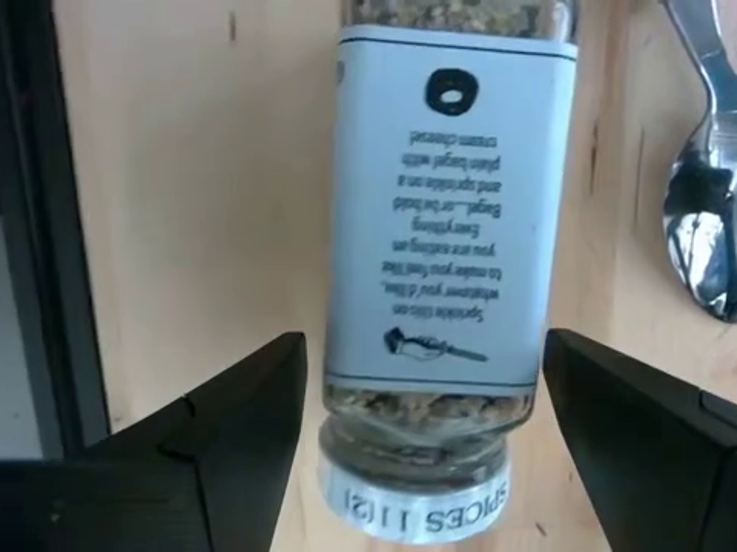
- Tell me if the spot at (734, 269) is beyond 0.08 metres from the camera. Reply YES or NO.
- YES
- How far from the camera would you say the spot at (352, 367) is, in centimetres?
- Depth: 9.2 centimetres.
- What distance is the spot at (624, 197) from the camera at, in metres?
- 0.127 metres, roughly.
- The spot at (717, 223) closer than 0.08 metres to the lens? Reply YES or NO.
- NO
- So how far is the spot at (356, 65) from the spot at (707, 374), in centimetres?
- Close to 12.8 centimetres.
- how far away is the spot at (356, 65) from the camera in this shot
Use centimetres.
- Its depth is about 8.2 centimetres.
